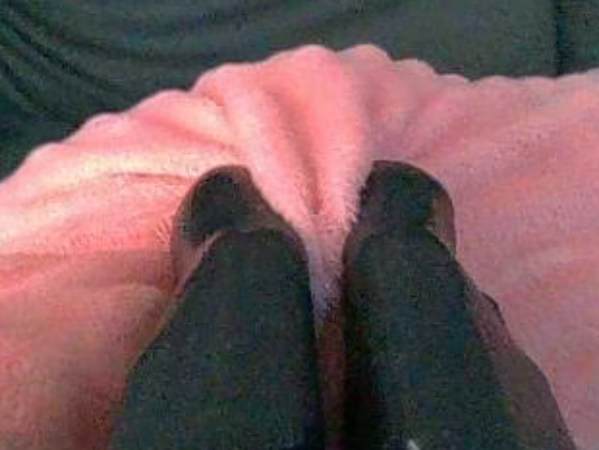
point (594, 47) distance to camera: 0.678 m.
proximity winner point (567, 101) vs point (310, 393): Point (310, 393).
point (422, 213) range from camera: 0.088 m.
